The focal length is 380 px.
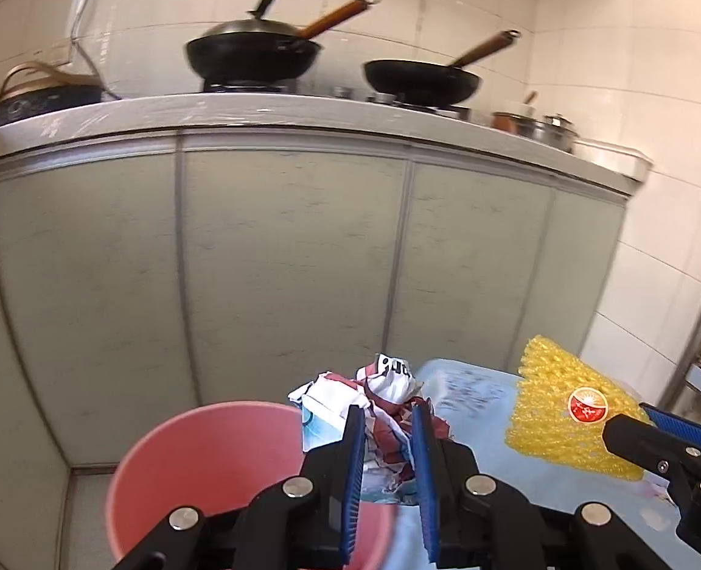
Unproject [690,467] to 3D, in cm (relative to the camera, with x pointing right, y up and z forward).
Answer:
(11.7, -6.0, 7.7)

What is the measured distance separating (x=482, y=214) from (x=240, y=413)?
61.8 centimetres

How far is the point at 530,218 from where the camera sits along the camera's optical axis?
0.792m

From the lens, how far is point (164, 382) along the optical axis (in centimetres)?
64.3

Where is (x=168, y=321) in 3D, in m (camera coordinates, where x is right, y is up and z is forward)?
(-0.322, -0.058, 0.606)

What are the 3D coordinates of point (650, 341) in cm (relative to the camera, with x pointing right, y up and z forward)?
(88.8, -14.7, 84.5)

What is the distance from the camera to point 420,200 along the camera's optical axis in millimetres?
683

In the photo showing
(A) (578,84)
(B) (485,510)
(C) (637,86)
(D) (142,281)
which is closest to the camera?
(B) (485,510)

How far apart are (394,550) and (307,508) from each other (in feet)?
0.640

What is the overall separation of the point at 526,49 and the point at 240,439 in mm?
1627

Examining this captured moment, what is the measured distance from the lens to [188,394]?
671mm

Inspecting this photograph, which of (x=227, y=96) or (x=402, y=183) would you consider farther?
(x=402, y=183)

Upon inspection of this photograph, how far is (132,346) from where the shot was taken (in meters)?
0.595

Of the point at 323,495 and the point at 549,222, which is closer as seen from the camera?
the point at 323,495

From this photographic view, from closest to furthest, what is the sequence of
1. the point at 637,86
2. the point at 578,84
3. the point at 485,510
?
the point at 485,510, the point at 637,86, the point at 578,84

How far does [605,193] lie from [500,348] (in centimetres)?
53.8

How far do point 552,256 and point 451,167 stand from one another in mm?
402

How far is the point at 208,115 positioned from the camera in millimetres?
493

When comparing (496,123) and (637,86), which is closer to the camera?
(637,86)

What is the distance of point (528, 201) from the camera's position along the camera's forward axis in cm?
76.8

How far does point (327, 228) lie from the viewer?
64.6 centimetres

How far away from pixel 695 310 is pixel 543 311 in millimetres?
467

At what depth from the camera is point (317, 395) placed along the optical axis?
137mm
